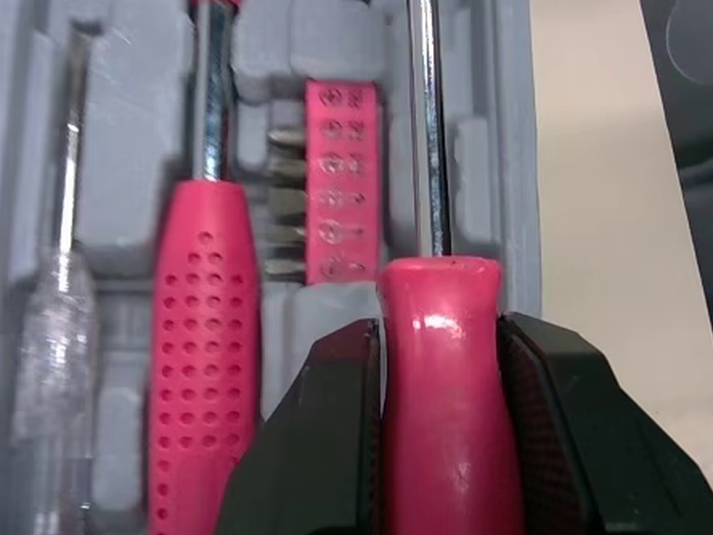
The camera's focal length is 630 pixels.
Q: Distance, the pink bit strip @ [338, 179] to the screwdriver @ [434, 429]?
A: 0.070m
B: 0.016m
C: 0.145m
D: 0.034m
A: A: 0.070m
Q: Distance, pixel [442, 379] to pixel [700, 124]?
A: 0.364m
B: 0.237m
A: B: 0.237m
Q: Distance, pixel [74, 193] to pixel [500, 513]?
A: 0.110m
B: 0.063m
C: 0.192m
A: A: 0.110m
